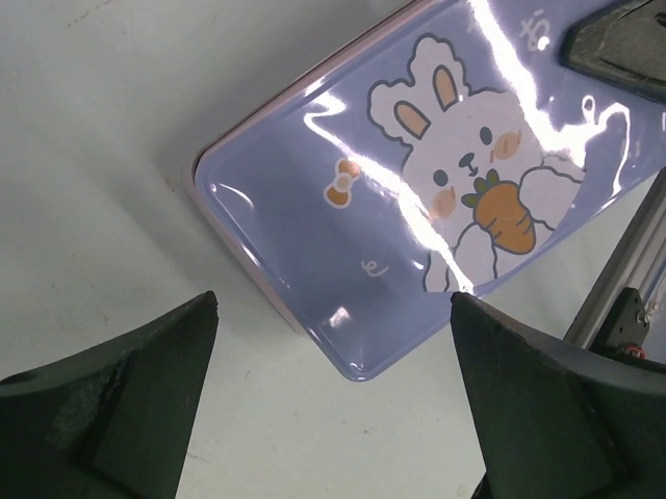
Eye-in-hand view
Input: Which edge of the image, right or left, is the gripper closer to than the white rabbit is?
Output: left
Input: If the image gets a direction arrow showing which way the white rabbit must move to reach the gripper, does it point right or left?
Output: left
